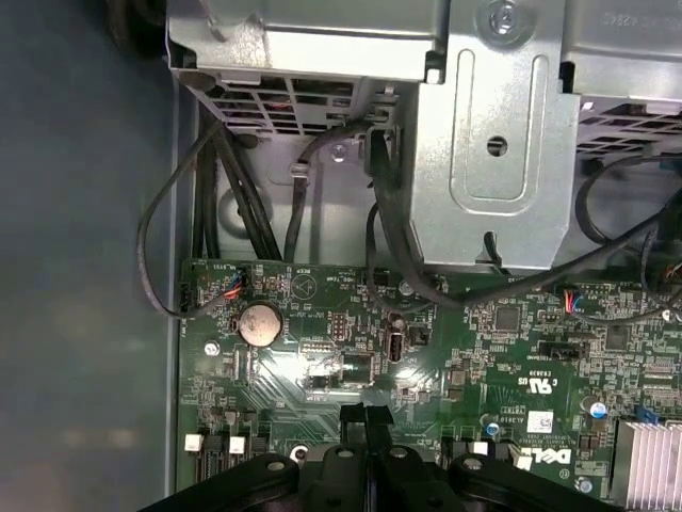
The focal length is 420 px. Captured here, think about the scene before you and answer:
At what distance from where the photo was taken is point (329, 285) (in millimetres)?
212

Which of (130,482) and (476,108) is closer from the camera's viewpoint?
(476,108)

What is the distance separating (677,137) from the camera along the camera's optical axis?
0.561 ft

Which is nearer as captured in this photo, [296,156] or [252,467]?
[252,467]

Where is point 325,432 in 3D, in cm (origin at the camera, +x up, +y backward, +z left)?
(-8.9, -21.8, 0.8)

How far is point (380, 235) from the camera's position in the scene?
0.736ft

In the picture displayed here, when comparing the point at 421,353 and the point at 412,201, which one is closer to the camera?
the point at 412,201

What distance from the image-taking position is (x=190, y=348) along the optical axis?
0.213 meters

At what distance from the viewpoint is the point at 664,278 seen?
0.695 feet

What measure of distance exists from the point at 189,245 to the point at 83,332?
0.303 feet

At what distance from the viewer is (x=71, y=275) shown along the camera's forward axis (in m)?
0.124

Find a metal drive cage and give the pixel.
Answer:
[490,160]

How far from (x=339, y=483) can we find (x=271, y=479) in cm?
1.6

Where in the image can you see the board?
(321,353)

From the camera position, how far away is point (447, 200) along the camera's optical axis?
0.126m

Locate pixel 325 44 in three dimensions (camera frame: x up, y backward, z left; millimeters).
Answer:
(64, -124, 5)

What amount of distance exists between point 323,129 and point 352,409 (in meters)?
0.125

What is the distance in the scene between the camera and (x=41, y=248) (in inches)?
4.33
